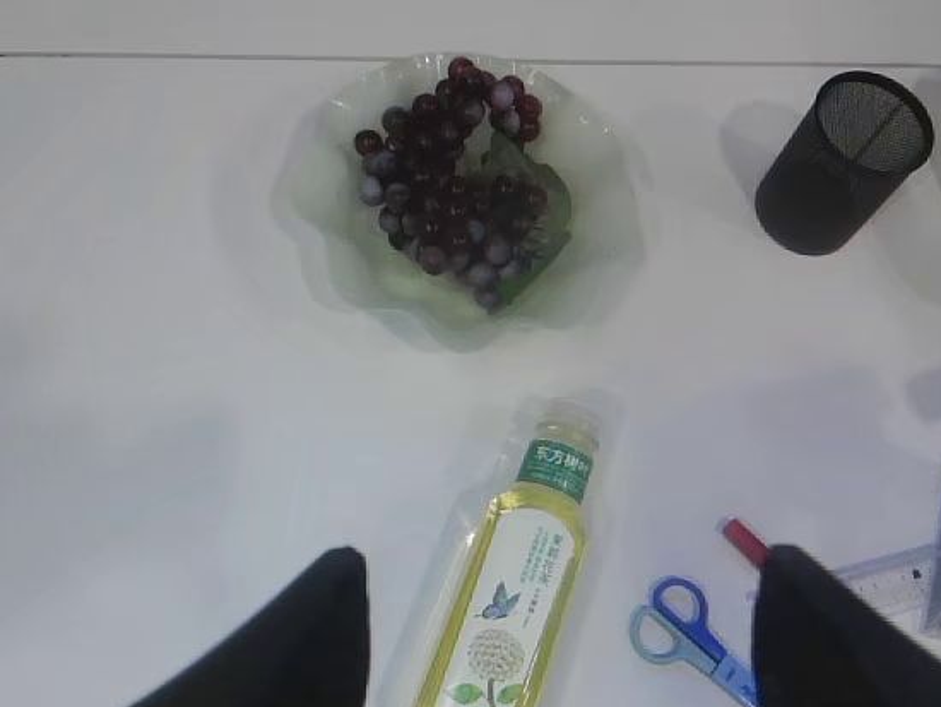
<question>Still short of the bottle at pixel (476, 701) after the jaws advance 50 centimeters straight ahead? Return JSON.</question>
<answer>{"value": false}</answer>
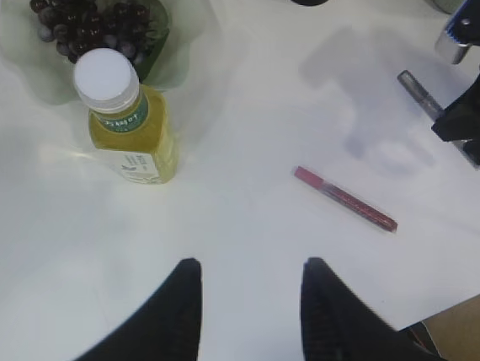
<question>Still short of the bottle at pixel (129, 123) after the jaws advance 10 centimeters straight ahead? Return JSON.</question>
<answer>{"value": true}</answer>
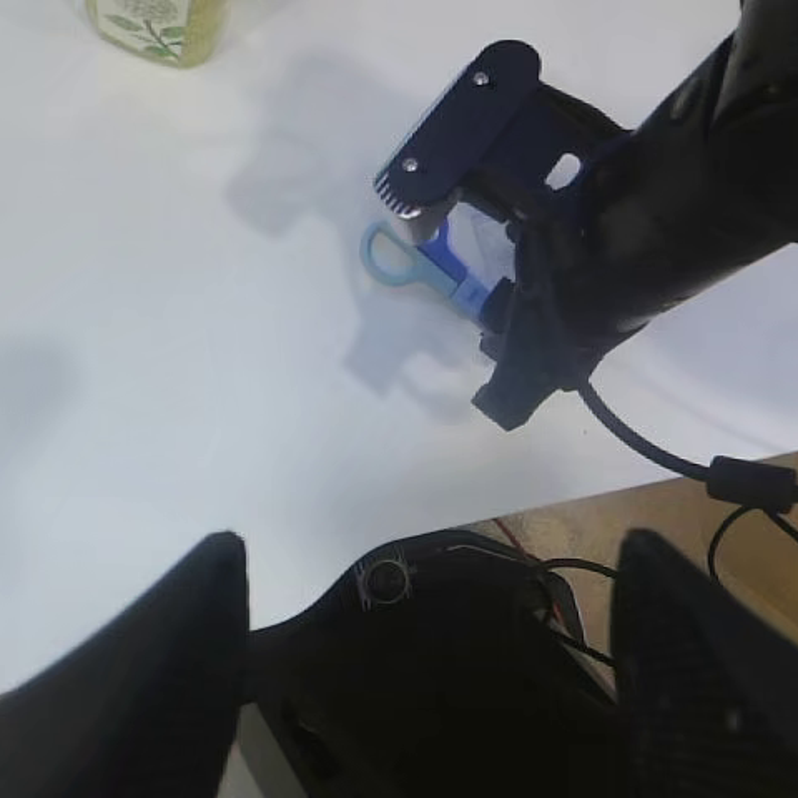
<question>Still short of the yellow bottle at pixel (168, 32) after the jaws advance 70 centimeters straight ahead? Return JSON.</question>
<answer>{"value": false}</answer>
